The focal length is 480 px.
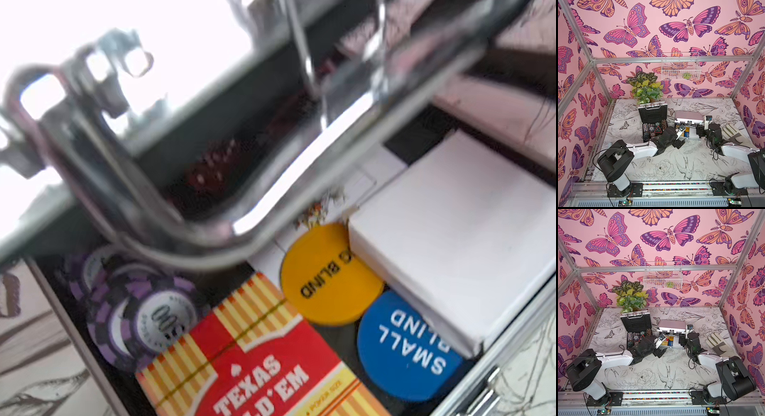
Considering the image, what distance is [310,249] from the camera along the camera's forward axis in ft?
0.711

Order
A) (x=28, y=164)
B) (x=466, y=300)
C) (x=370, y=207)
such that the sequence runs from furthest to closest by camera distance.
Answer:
(x=370, y=207)
(x=466, y=300)
(x=28, y=164)

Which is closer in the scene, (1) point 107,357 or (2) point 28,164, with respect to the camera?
(2) point 28,164

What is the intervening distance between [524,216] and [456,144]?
0.048 m

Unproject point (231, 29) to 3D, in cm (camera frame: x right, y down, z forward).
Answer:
(-0.7, -2.9, 9.4)

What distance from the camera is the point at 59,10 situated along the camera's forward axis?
0.088 m

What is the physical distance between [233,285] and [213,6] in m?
0.140

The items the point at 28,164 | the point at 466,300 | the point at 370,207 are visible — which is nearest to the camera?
the point at 28,164

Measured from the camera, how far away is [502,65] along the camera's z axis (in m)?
0.140

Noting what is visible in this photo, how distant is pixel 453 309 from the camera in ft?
0.541

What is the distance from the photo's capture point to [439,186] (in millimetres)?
201

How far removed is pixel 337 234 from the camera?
21.8cm

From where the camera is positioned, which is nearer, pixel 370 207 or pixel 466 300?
pixel 466 300

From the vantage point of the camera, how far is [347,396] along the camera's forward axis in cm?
16.1

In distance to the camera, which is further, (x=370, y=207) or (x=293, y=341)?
(x=370, y=207)

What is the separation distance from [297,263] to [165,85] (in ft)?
0.437

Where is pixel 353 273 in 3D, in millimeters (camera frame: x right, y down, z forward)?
(33, 27, 202)

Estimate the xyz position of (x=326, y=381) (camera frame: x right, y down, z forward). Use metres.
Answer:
(0.018, 0.059, 0.167)

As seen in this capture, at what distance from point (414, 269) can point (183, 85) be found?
118 mm

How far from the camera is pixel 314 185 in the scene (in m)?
0.087

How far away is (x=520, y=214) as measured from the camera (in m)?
0.182
